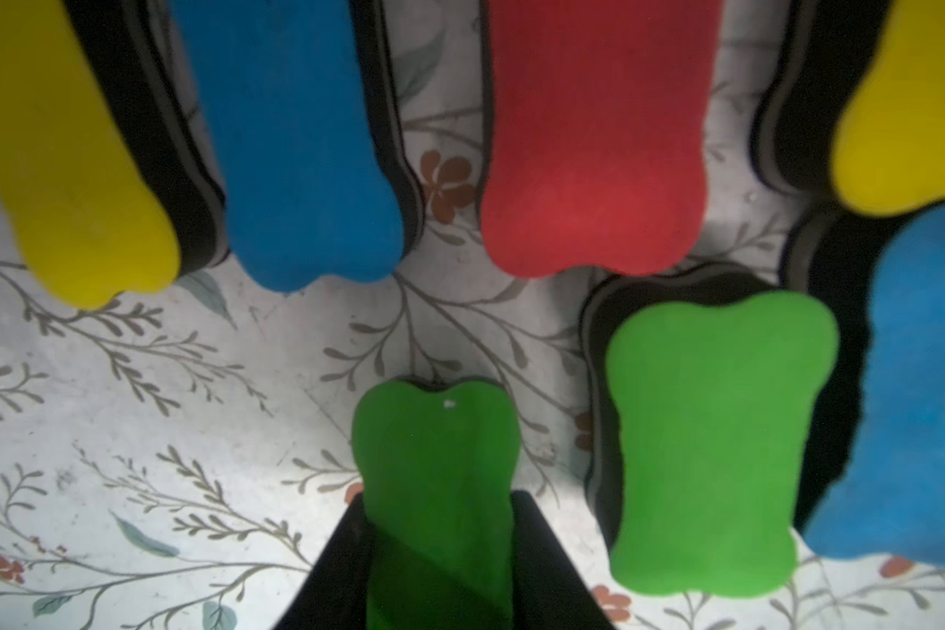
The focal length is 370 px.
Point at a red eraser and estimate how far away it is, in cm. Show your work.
Position in the image: (603, 47)
Endpoints: (491, 124), (702, 128)
Span in the image = √((702 - 491)² + (128 - 124)²) = 211 px
True span ≈ 3.2 cm
Depth = focal length · true span / span in the image = 370 · 3.2 / 211 = 5.6 cm
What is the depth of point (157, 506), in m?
0.13
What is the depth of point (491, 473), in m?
0.08
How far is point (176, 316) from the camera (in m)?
0.10
